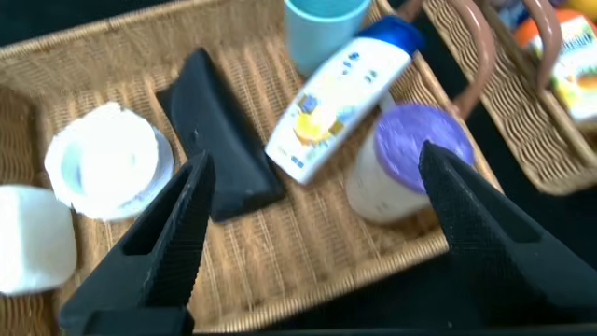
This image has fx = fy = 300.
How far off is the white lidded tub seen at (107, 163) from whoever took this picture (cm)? 28.5 cm
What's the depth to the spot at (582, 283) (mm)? 65 mm
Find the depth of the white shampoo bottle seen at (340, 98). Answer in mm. 240 mm
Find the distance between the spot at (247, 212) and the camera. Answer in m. 0.288 m
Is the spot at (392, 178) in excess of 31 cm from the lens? nope
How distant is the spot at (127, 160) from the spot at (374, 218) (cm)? 23.6 cm
